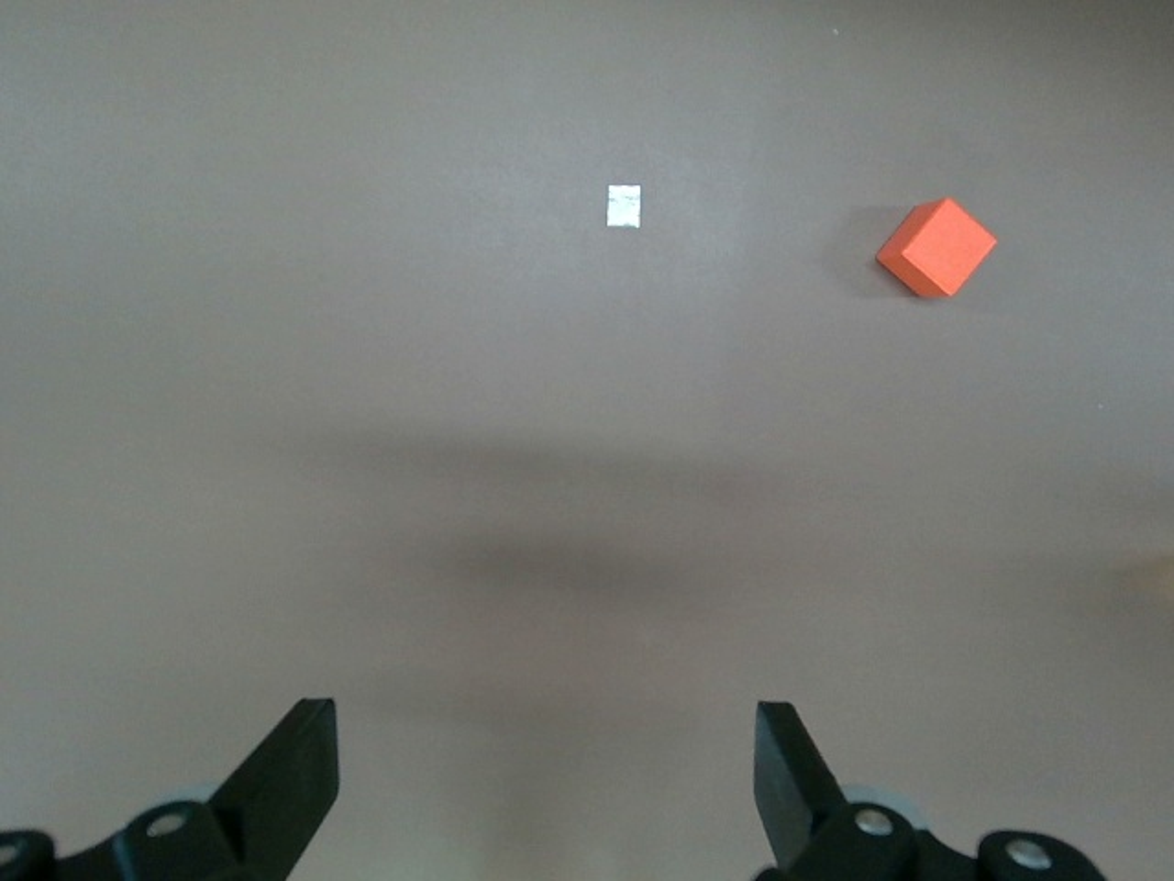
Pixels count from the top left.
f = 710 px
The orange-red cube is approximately 6.1 cm in width.
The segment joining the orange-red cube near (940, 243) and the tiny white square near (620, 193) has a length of 22.9 cm.
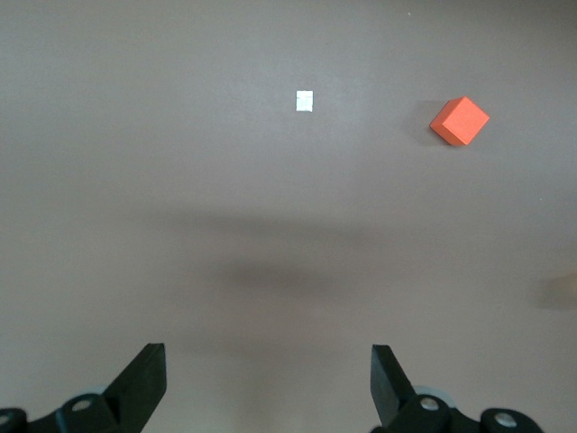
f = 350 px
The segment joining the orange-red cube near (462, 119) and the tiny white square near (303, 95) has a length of 23.0 cm.
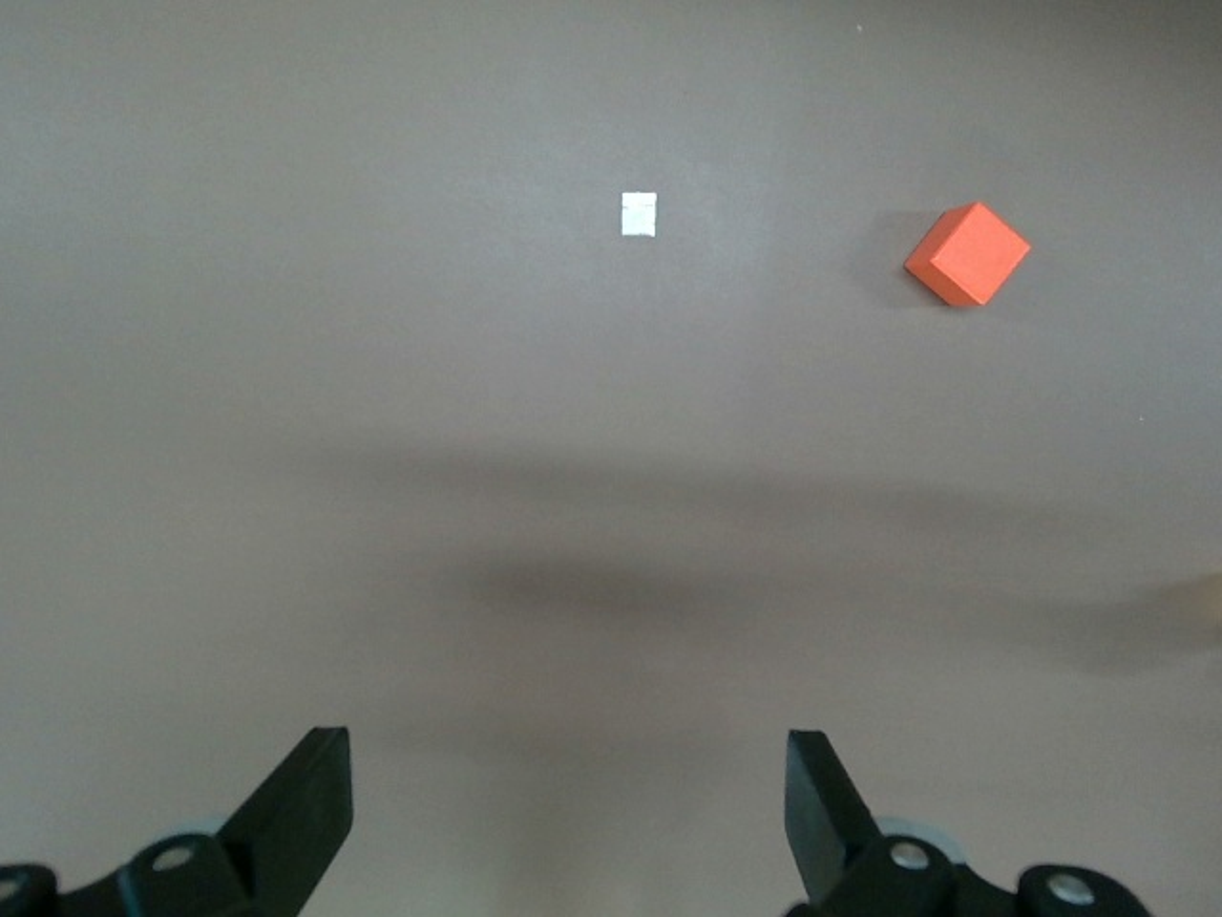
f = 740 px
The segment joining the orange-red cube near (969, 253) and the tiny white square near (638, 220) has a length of 22.4 cm.
